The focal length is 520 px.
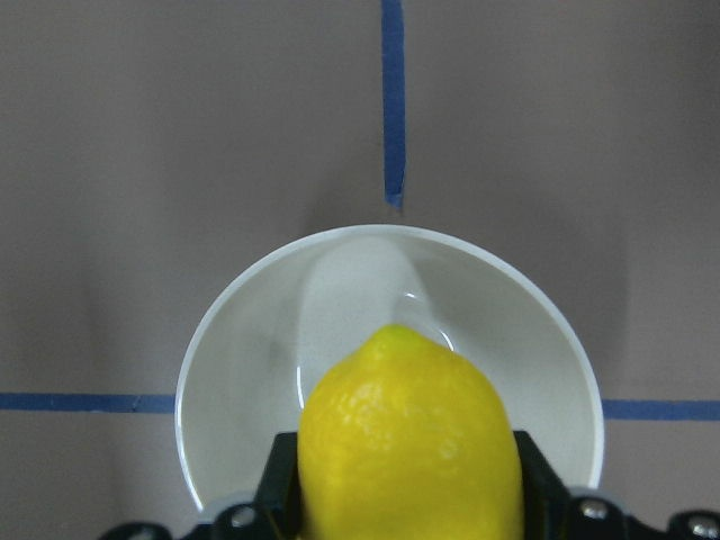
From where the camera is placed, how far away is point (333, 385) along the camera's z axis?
0.447 feet

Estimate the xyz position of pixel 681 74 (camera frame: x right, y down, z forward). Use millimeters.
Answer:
(134, -82, 219)

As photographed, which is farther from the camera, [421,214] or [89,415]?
[89,415]

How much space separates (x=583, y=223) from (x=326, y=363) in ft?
0.440

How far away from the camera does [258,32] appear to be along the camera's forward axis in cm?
23.7

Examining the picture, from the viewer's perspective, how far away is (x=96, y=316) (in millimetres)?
269

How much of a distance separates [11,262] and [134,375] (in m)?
0.086

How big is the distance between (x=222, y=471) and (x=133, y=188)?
141 millimetres

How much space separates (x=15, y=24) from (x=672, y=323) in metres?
0.340

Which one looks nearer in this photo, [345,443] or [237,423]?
[345,443]

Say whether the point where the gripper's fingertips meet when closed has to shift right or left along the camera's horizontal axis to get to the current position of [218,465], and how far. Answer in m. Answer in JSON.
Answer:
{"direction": "left", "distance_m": 0.068}

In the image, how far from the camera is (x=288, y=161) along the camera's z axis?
9.63 inches

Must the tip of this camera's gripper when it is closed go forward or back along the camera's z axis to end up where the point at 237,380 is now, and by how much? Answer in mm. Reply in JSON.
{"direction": "forward", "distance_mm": 58}

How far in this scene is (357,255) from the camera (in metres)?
0.233

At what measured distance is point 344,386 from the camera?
5.20 inches

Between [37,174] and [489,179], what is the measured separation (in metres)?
0.222

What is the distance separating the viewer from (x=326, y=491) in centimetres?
11.9

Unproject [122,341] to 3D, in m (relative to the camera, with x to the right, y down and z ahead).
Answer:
(-0.124, 0.037, 0.270)

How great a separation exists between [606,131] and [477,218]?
0.217 feet

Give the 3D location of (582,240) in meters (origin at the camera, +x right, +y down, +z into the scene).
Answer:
(0.098, -0.013, 0.234)

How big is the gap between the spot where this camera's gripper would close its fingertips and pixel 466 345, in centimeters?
9.7

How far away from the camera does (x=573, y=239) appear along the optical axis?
0.235 meters

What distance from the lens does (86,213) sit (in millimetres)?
261

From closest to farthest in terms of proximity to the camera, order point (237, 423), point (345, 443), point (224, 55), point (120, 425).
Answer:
point (345, 443) → point (237, 423) → point (224, 55) → point (120, 425)

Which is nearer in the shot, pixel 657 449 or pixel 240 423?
pixel 240 423

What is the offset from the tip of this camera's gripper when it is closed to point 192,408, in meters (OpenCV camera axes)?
(-0.076, -0.005, 0.037)

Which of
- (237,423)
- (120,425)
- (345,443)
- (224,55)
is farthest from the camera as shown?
(120,425)
